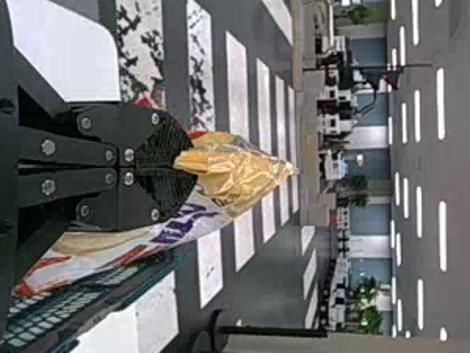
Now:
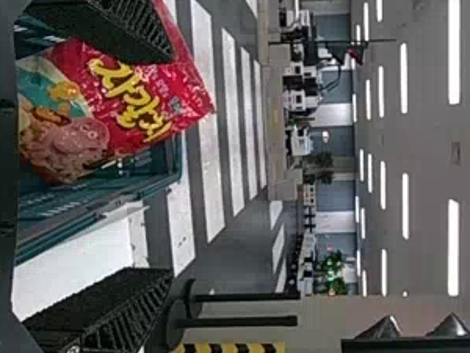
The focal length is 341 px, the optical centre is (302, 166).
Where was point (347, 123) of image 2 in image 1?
[382, 145]
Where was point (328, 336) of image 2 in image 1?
out of view
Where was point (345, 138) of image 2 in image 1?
[380, 161]
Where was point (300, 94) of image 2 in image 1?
[334, 118]
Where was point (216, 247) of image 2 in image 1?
[245, 274]
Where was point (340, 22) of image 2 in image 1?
[376, 46]
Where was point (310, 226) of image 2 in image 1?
[344, 250]
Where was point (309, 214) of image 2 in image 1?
[343, 237]
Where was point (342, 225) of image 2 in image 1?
[377, 249]
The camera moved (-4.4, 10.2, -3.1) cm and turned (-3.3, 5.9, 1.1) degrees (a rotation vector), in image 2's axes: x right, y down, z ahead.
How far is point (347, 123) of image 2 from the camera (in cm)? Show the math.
In image 1: (382, 145)
Lens distortion: small
Without the rotation = (382, 145) rotated by (3.3, -5.9, -1.1) degrees = (345, 125)
Shift in x = 345 − 347 = -2 px, too small to triangulate
Estimated depth ≈ 1399.6 cm
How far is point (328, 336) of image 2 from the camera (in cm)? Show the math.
In image 1: out of view, so can't triangulate
Estimated depth ≈ 248.2 cm
